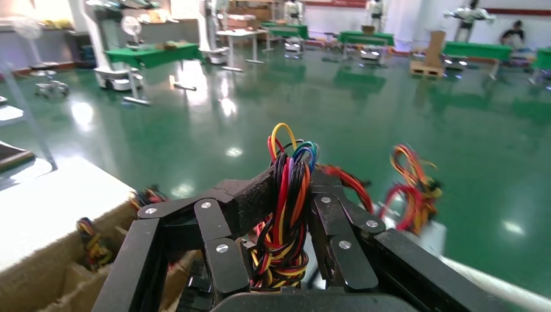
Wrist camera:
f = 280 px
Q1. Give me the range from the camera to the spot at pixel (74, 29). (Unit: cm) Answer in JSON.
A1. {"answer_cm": 532.8}

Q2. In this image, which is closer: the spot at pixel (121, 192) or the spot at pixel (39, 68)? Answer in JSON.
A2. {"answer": "spot at pixel (121, 192)"}

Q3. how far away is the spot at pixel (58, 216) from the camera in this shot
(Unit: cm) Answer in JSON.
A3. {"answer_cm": 95.9}

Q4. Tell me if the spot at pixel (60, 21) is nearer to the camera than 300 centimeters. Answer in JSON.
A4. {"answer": false}

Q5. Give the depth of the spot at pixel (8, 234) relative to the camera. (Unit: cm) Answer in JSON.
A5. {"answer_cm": 88.3}

